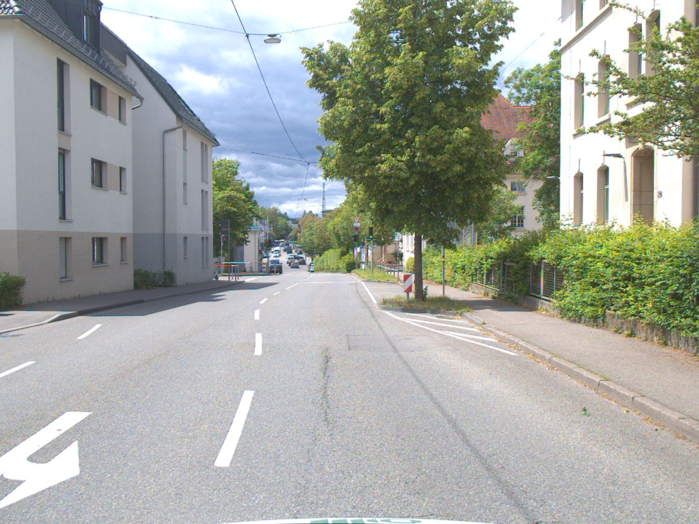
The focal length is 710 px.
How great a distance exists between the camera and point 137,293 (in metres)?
28.8

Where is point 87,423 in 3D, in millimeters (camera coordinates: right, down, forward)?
(-2388, 1402, 6373)

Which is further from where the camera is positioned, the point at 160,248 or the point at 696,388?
the point at 160,248

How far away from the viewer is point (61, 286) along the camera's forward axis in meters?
23.2

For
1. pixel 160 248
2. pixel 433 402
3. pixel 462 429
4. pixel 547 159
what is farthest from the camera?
pixel 547 159

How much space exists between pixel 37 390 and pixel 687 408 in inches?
268

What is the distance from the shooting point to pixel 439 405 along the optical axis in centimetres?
753

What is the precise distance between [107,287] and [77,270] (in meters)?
3.20

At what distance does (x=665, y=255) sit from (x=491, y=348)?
3.09 meters

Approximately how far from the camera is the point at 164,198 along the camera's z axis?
122 ft

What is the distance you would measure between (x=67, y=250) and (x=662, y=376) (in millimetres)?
20787

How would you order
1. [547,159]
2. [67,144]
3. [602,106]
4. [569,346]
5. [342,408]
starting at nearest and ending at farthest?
1. [342,408]
2. [569,346]
3. [67,144]
4. [602,106]
5. [547,159]

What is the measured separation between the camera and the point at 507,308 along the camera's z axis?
19501mm

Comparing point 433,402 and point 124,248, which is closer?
point 433,402

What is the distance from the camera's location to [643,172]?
22.3 meters

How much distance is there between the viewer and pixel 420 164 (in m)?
20.1

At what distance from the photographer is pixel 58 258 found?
75.6 feet

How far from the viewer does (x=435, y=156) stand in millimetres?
19666

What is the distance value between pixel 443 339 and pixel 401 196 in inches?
300

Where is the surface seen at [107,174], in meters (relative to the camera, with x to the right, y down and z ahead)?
(-9.66, -3.35, 27.87)

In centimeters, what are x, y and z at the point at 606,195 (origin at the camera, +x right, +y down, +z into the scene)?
(957, -237, 2659)

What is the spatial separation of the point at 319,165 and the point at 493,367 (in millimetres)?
12847
